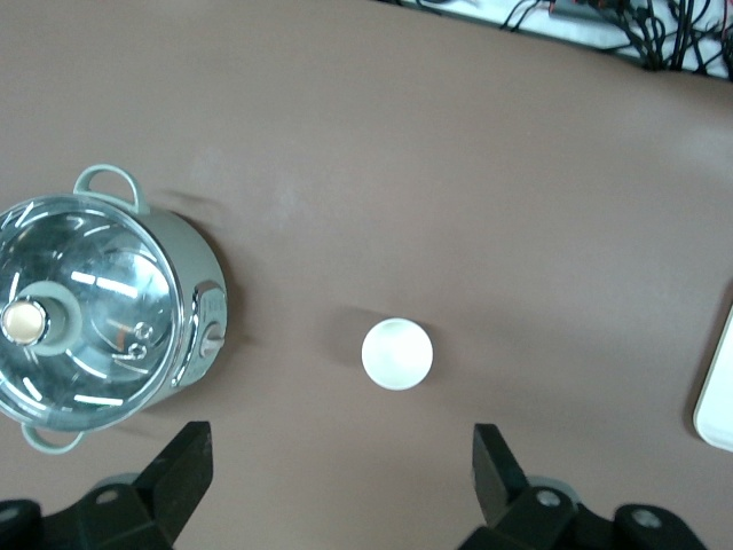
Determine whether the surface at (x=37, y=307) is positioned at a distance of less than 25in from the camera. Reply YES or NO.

YES.

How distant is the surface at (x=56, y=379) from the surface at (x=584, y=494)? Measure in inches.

Straight-line distance, the surface at (x=584, y=494) to the surface at (x=56, y=379): 25.3in.

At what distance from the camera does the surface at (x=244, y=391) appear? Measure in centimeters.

The depth of the surface at (x=244, y=391) is 58.1cm.

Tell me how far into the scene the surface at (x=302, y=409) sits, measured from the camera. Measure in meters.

The camera sees the surface at (x=302, y=409) at a depth of 0.578m.

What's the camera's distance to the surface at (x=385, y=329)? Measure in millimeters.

From the viewpoint of this photo, the surface at (x=385, y=329) is 491mm away.

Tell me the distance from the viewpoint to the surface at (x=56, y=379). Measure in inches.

The camera is separated from the surface at (x=56, y=379) by 18.9in.

